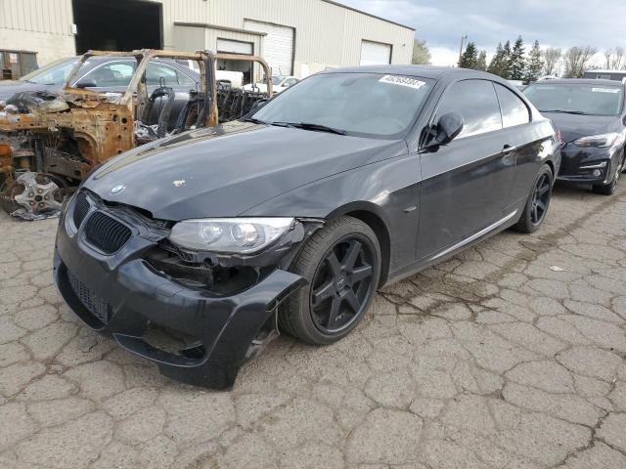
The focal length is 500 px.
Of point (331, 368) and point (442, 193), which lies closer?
point (331, 368)

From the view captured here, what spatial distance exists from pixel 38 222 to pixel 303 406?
371 centimetres

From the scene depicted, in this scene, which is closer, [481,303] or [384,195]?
[384,195]

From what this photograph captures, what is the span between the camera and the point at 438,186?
3111 mm

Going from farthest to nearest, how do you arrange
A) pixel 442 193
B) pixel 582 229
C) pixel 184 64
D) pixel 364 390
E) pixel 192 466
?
pixel 184 64 > pixel 582 229 > pixel 442 193 > pixel 364 390 > pixel 192 466

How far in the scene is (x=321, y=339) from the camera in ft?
8.75

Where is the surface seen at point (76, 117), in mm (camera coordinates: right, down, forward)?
(-2306, -1141, 4855)

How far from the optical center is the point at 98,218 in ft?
8.10

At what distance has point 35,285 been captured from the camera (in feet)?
11.1

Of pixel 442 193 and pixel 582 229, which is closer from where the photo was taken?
pixel 442 193

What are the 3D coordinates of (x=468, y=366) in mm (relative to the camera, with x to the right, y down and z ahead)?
(838, 717, 2689)

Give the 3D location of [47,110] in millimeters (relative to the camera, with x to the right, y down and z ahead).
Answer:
(-2540, -1184, 4758)

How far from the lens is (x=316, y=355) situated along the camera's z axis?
2.71 metres

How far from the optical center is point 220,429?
2.14 meters

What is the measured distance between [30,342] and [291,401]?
1.50 meters

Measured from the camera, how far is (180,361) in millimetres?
2209

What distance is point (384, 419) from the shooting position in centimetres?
225

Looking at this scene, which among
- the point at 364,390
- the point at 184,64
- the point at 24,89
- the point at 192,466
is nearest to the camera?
the point at 192,466

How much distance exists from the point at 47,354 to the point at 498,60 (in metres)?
74.6

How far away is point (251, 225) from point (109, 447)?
3.54 ft

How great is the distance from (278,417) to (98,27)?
32.6 m

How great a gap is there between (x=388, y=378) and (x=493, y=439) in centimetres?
58

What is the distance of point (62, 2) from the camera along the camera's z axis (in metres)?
18.7
